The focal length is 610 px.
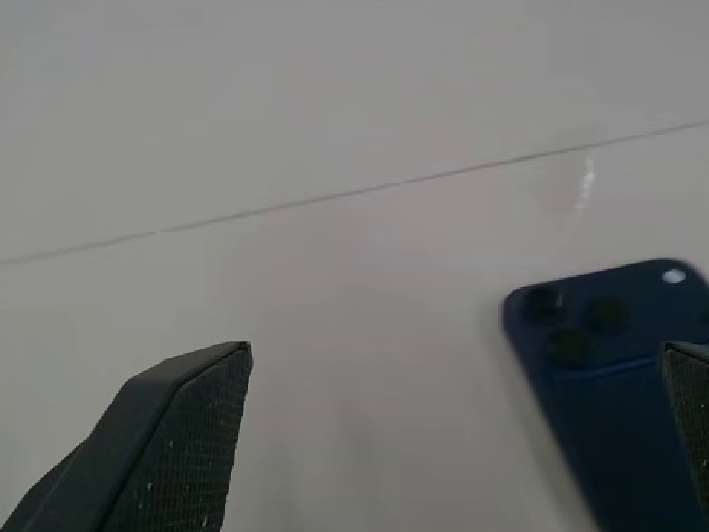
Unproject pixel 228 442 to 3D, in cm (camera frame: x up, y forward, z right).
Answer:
(-2.7, 9.0, -1.9)

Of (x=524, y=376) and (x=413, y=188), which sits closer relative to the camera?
(x=524, y=376)

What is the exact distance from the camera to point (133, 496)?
0.203 ft

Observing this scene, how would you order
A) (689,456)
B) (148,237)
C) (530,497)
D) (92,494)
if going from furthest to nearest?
(148,237) > (530,497) > (689,456) > (92,494)

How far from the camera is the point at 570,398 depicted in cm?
18.1

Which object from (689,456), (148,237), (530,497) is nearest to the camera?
(689,456)

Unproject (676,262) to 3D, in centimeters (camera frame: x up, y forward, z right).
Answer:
(0.2, 21.5, 11.9)

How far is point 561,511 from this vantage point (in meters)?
0.164

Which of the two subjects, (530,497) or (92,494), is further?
(530,497)

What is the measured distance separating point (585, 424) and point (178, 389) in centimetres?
13.8

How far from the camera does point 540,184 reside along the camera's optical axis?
272mm

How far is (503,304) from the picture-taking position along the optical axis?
0.215m

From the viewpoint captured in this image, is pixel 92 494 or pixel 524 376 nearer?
pixel 92 494

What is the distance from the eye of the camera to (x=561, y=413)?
178 millimetres

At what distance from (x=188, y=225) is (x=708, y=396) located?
0.225 m

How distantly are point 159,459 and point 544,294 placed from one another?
6.70 inches

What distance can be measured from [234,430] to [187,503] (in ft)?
0.072

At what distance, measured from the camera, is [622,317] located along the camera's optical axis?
7.86 inches

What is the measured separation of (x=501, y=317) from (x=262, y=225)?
0.111 metres

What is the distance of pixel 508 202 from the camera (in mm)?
265

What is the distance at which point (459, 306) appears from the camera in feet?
0.740

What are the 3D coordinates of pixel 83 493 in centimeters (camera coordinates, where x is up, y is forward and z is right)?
(-2.3, 6.0, -2.7)
